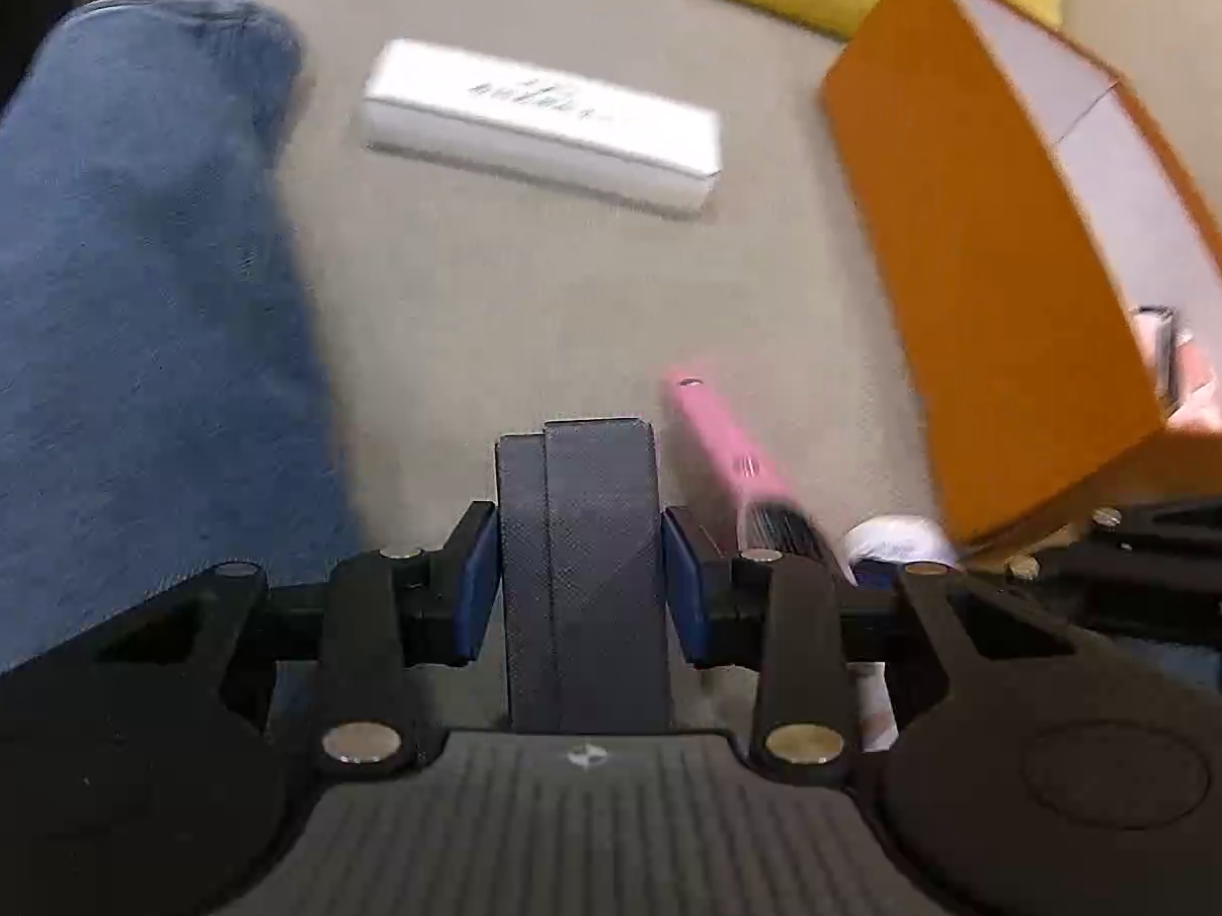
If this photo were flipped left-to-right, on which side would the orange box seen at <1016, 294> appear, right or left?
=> left
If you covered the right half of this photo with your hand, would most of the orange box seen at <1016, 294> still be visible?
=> no
